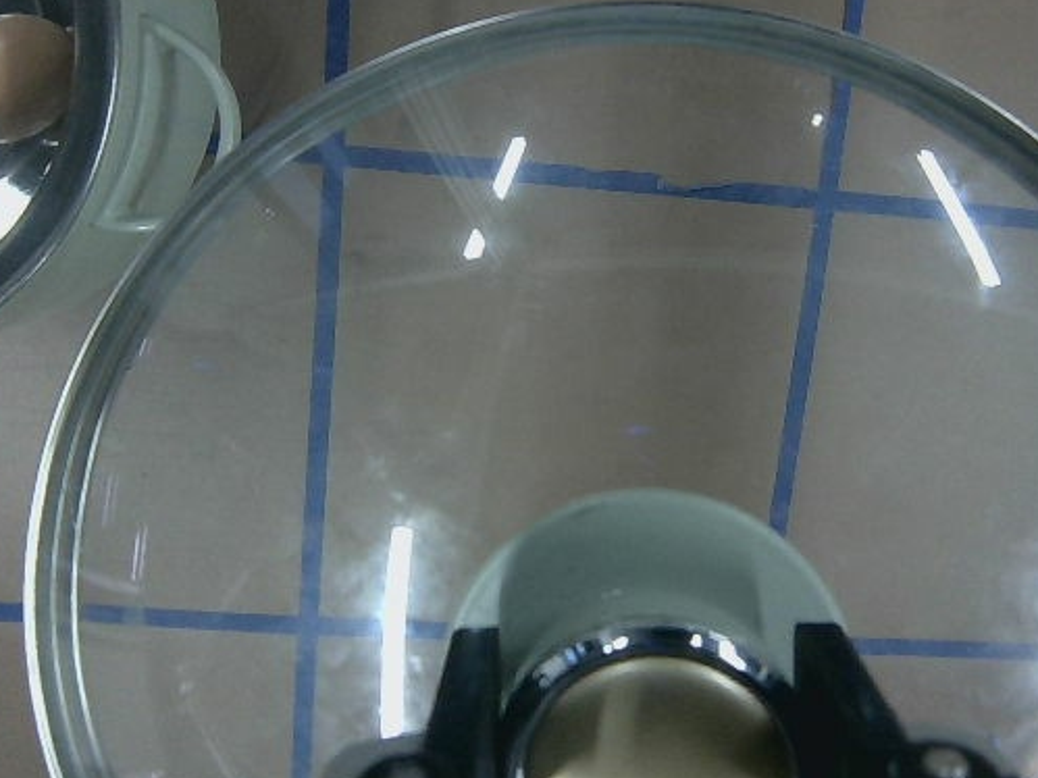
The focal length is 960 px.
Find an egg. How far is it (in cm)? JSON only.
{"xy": [1, 78], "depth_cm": 35.4}
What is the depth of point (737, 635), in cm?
13.9
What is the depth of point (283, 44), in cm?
43.5
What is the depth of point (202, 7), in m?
0.378
